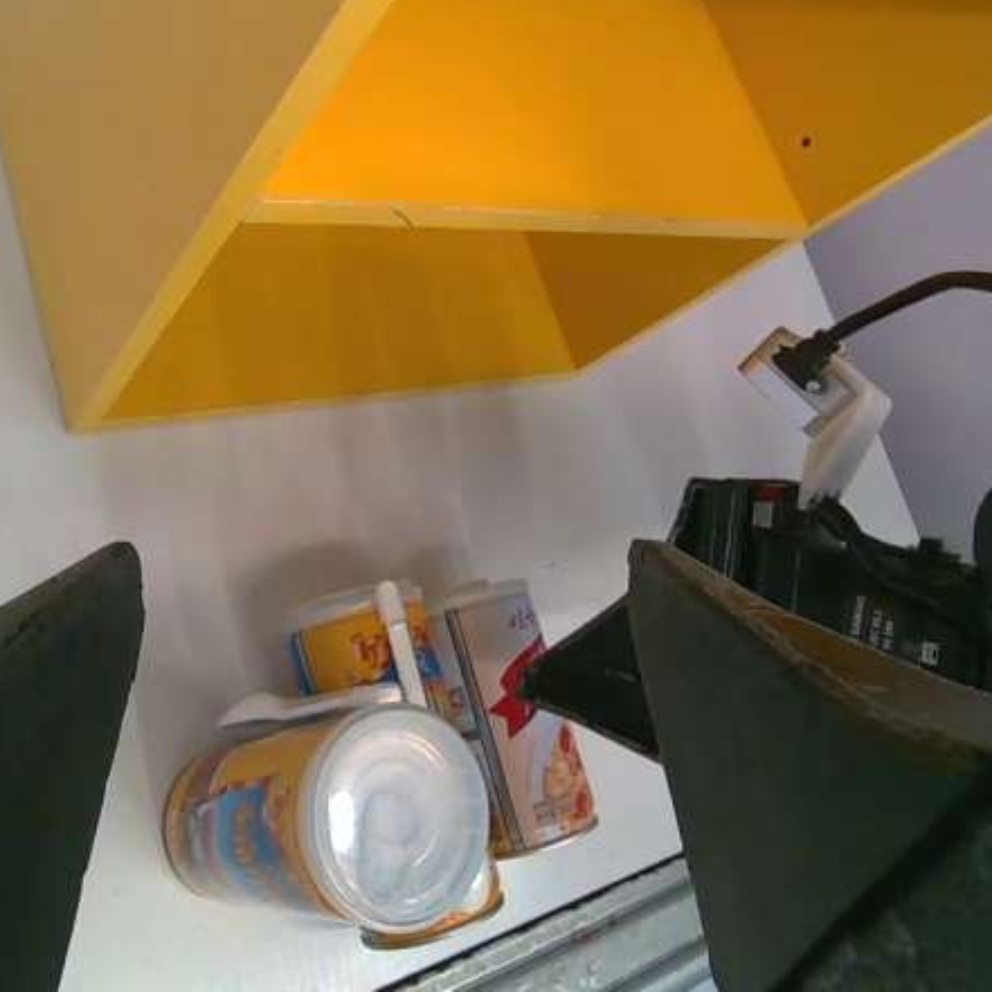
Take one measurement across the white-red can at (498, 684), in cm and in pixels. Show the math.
Real size ≈ 12.1 cm
Opposite edges: (467, 585), (549, 845)
Apparent size = √((549 − 467)² + (845 − 585)²) = 273 px
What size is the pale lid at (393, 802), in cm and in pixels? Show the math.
Real size ≈ 6.5 cm
Opposite edges: (393, 707), (393, 932)
Apparent size = 932 − 707 = 225 px
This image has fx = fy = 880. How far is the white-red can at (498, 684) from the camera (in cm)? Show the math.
Depth = focal length × real size ÷ apparent size = 880 × 12.1 ÷ 273 = 39.0 cm
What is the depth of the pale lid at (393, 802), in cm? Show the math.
Depth = focal length × real size ÷ apparent size = 880 × 6.5 ÷ 225 = 25.4 cm
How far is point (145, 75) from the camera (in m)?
0.29
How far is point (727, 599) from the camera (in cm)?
11.2
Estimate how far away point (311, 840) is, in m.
0.26
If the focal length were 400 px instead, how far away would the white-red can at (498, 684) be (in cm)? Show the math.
Depth = focal length × real size ÷ apparent size = 400 × 12.1 ÷ 273 = 17.7 cm
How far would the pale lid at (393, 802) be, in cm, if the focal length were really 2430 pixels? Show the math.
Depth = focal length × real size ÷ apparent size = 2430 × 6.5 ÷ 225 = 70.2 cm
